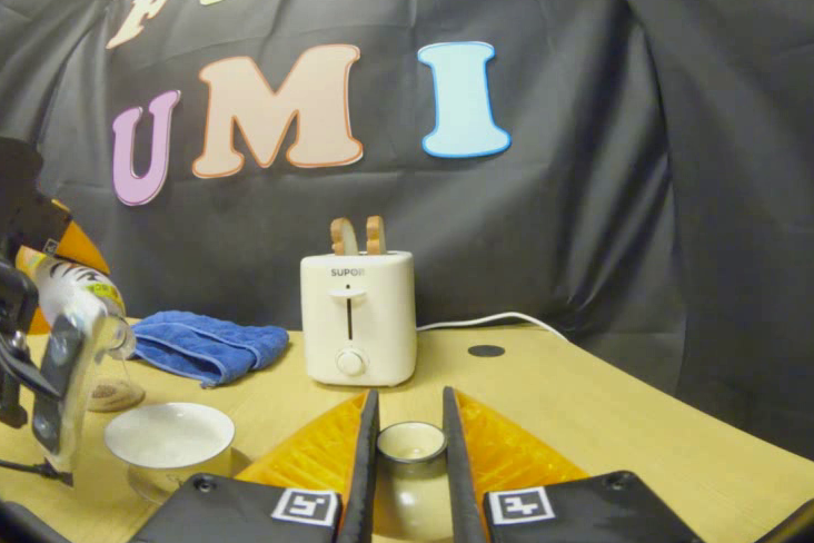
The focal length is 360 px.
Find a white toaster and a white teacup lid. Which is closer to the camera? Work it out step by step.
White toaster: pixel (357, 317), depth ≈ 42.0 cm
White teacup lid: pixel (413, 482), depth ≈ 9.8 cm
Comparison: 9.8 < 42.0
Closer to the camera: white teacup lid
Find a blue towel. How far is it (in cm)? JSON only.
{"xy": [205, 345], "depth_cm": 43.0}
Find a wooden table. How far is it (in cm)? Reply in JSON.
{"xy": [594, 421], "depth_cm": 29.1}
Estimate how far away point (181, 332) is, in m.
0.436
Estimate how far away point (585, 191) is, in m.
0.673
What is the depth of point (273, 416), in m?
0.329
